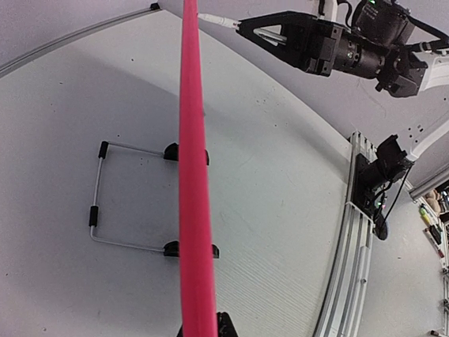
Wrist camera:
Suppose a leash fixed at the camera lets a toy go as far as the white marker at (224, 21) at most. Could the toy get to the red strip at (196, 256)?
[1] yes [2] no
1
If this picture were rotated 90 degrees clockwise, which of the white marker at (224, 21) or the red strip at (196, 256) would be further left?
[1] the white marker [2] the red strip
2
